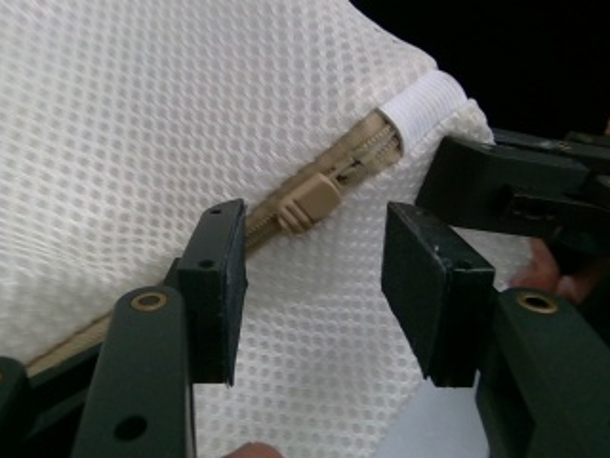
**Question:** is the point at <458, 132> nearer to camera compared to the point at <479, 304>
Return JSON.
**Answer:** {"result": false}

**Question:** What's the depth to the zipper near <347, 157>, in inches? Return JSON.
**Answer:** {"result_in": 4.2}

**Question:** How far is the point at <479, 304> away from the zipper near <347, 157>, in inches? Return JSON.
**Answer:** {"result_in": 2.1}

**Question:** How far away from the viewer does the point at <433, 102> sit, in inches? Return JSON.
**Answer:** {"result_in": 4.3}

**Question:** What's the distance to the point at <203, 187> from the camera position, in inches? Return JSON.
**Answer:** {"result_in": 4.4}

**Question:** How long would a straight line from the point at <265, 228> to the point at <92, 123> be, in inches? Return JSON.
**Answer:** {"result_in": 2.2}

